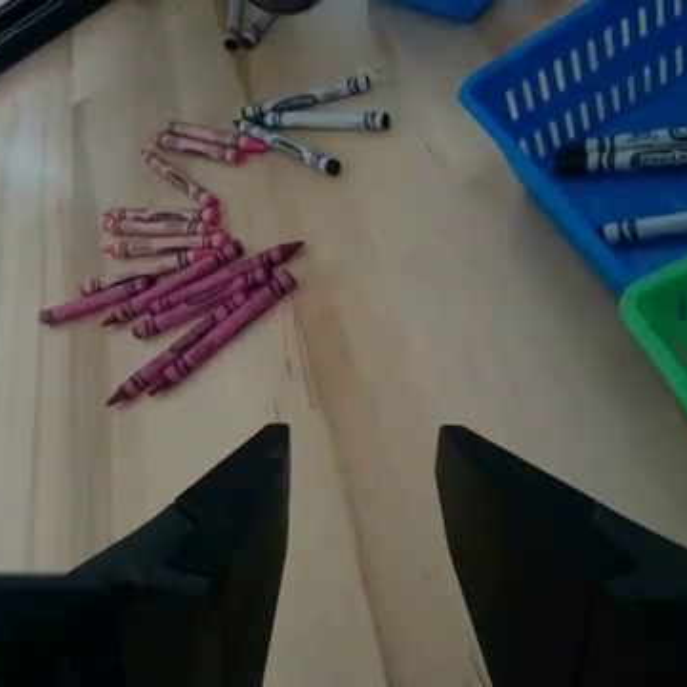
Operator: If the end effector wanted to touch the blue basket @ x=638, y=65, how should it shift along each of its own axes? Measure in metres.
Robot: Shift 0.121 metres right, 0.079 metres up and 0.177 metres forward.
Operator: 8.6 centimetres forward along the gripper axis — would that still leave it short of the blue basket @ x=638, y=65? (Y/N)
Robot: Y
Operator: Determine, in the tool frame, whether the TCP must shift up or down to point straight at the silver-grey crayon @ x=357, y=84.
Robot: The gripper should go up.
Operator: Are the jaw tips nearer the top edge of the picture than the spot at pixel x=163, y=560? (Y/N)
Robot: Y.
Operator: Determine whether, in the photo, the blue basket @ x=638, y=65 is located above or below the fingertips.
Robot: The blue basket @ x=638, y=65 appears above the fingertips in the photo.
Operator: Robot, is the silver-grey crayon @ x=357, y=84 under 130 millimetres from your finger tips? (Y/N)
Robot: N
